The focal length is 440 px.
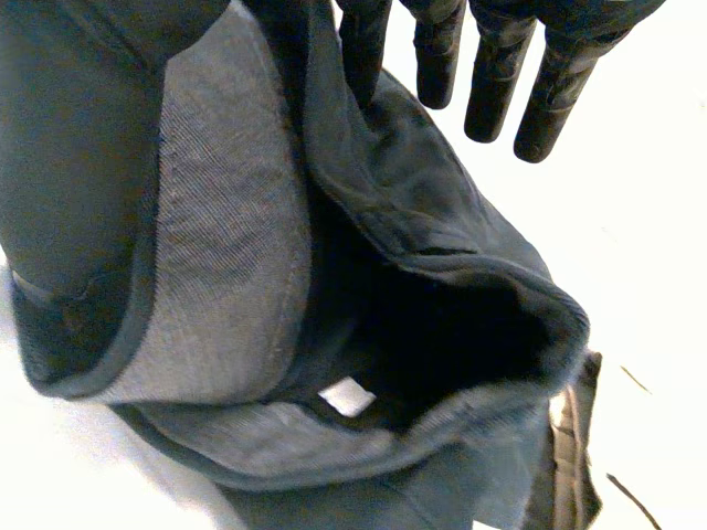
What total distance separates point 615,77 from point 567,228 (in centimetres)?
18.1

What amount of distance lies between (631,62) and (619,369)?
0.385 m

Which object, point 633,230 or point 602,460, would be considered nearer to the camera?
point 602,460

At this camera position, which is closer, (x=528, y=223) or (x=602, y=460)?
(x=602, y=460)

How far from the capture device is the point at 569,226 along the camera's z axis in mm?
555

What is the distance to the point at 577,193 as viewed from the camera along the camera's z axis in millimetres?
542

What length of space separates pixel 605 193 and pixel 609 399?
0.362 metres

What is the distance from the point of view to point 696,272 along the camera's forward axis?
0.511 meters

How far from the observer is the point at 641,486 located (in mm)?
213

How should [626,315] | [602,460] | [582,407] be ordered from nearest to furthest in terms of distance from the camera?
[602,460], [582,407], [626,315]

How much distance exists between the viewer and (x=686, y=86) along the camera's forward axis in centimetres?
47.3

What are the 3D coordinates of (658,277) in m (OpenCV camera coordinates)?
(0.379, 0.020, 0.528)

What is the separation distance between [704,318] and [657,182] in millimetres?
175

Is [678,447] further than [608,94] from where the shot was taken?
No

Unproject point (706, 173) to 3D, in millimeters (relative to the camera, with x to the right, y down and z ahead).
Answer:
(402, -99, 485)

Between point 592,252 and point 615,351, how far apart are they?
0.452 ft

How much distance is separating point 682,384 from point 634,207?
0.779 ft

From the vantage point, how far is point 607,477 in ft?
0.653

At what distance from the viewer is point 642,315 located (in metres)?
0.546

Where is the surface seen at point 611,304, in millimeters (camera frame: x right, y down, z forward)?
(338, 55, 557)

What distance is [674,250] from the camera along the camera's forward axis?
20.28 inches

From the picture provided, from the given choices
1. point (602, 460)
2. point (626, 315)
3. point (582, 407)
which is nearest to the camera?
point (602, 460)

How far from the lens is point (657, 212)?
51.2cm
